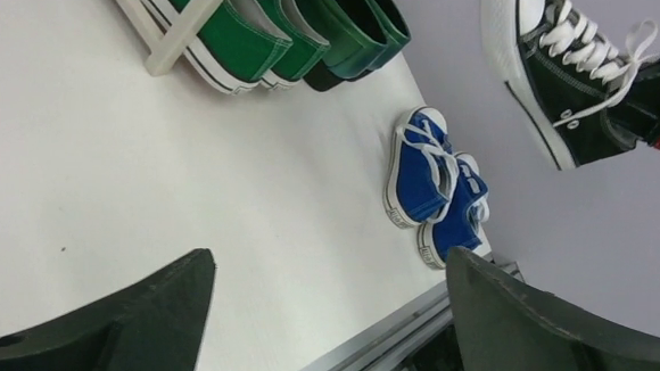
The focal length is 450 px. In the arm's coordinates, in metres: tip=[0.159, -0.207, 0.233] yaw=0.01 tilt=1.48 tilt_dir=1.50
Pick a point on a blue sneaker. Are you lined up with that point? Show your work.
Blue sneaker: at (425, 170)
Spot straight below the gripper: (99, 367)
Offset right in the picture ~ 0.310 m
Offset up in the picture ~ 0.284 m
Picture right, in the arm's axes = (cos(yaw), sin(yaw)) = (cos(0.01), sin(0.01)) = (1.000, 0.010)
Picture up, in the arm's axes = (-sin(yaw), cos(yaw)) = (-0.010, 1.000)
Move = offset right * picture right + offset up * picture up = 0.310 * (1.000, 0.010) + 0.284 * (-0.010, 1.000) = (0.307, 0.287) m
Goal = tip + move = (0.159, -0.207) + (0.307, 0.287) = (0.466, 0.080) m
Length of the move = sqrt(0.307**2 + 0.287**2) = 0.420 m
Lined up (within 0.02 m)? 0.420 >= 0.02, so no
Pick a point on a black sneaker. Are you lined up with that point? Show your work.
Black sneaker: at (561, 69)
Spot straight below the gripper: (99, 367)
Offset right in the picture ~ 0.224 m
Offset up in the picture ~ 0.233 m
Picture right, in the arm's axes = (cos(yaw), sin(yaw)) = (cos(0.01), sin(0.01)) = (1.000, 0.010)
Picture up, in the arm's axes = (-sin(yaw), cos(yaw)) = (-0.010, 1.000)
Move = offset right * picture right + offset up * picture up = 0.224 * (1.000, 0.010) + 0.233 * (-0.010, 1.000) = (0.222, 0.235) m
Goal = tip + move = (0.159, -0.207) + (0.222, 0.235) = (0.381, 0.028) m
Length of the move = sqrt(0.222**2 + 0.235**2) = 0.323 m
Lined up (within 0.02 m)? 0.323 >= 0.02, so no
